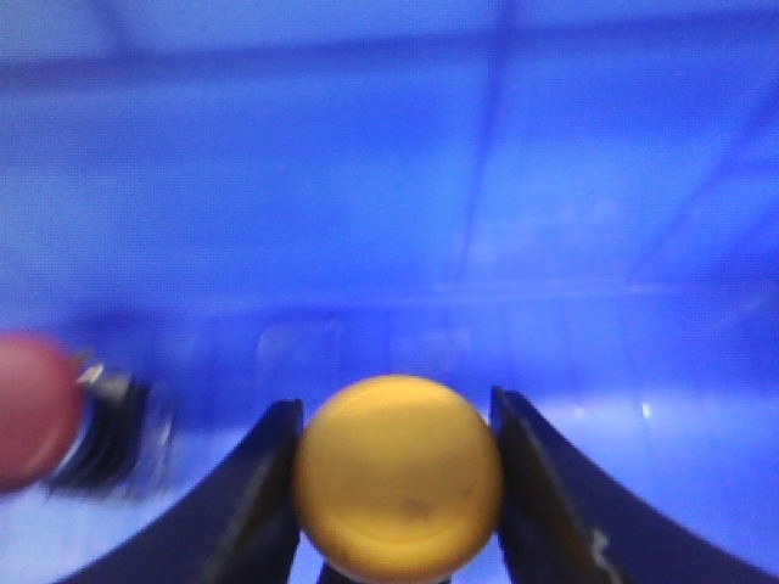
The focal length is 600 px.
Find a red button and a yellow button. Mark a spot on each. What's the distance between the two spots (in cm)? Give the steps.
Red button: pixel (41, 400), depth ≈ 14.3 cm
Yellow button: pixel (398, 477), depth ≈ 10.8 cm
Gap across the image ≈ 8.4 cm
Depth gap = 14.3 - 10.8 = 3.5 cm
Total distance = sqrt(gap across the image^2 + depth gap^2) = sqrt(8.4^2 + 3.5^2) = 9.1 cm
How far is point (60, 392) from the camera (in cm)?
14.4
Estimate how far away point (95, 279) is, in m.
0.208
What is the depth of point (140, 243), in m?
0.186
